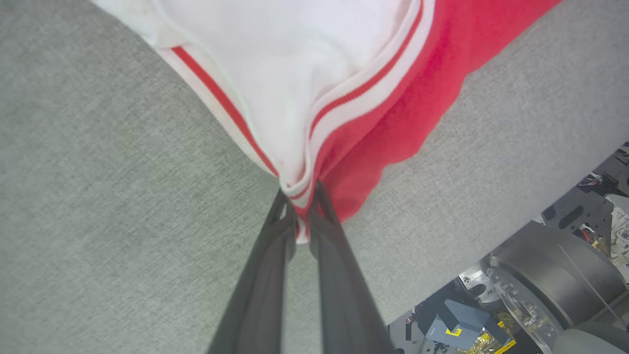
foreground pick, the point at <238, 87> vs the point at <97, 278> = point at <238, 87>
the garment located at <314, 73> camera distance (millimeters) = 101
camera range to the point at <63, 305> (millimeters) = 128
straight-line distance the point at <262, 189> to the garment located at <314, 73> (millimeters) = 62
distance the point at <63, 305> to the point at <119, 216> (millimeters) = 71
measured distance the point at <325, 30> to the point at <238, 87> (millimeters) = 43
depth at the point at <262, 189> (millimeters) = 124
